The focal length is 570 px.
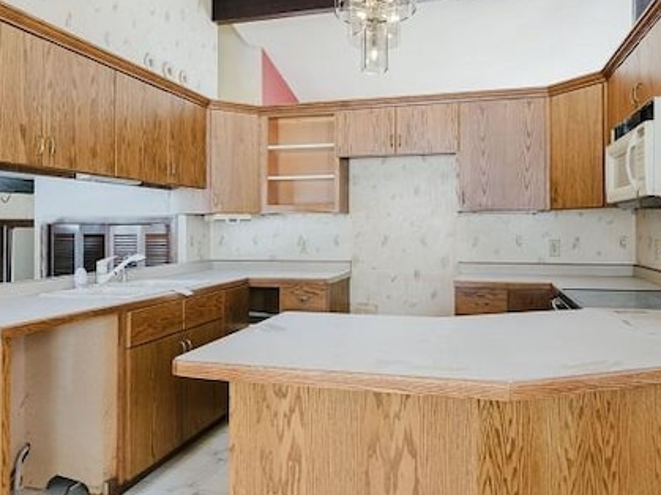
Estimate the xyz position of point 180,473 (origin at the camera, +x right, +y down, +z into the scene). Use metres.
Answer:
(-0.72, 1.09, 2.87)

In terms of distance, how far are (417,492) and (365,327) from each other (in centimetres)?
55

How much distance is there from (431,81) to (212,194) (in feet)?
9.11

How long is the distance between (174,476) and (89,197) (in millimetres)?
1529

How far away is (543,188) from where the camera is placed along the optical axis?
357 cm

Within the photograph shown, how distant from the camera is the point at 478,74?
5423mm

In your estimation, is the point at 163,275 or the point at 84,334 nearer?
the point at 84,334

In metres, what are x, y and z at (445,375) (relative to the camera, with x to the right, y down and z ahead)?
(0.26, 0.29, 1.30)

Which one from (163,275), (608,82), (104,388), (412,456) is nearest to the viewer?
(412,456)

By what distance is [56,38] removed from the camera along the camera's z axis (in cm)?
255

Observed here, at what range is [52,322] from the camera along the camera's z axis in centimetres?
221

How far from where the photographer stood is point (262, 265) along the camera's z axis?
4343 mm

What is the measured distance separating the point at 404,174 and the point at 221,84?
174 centimetres

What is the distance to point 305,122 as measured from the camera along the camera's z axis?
4.16m

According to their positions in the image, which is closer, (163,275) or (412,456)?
(412,456)

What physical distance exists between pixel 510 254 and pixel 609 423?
2494mm

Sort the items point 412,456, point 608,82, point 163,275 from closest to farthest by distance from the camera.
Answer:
point 412,456, point 608,82, point 163,275

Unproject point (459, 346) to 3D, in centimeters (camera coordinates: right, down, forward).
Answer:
(36, 27, 159)

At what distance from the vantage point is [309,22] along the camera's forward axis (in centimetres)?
486

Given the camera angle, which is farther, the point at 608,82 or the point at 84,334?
the point at 608,82

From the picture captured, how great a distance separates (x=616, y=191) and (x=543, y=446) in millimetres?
1590

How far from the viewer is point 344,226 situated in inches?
168

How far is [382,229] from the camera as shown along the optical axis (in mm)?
4183
